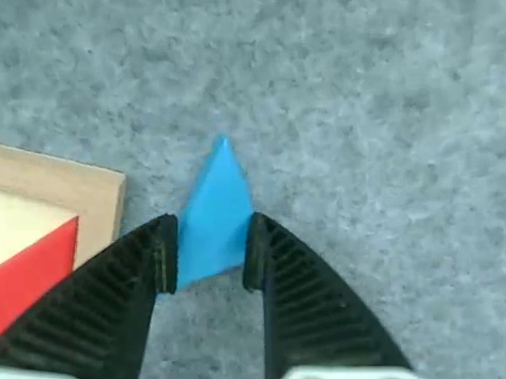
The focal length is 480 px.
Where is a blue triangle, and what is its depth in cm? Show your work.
Position in the image: (216, 192)
Edge pixels: (204, 278), (229, 140)
Span in pixels = sqrt((229 - 204)^2 + (278 - 140)^2) = 140 px
Physical span ≈ 3.7 cm
Distance from the camera = focal length * physical span / span in pixels = 480 * 3.7 / 140 = 12.7 cm
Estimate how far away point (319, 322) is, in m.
0.09
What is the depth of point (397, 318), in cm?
13.2
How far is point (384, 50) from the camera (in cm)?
11.5
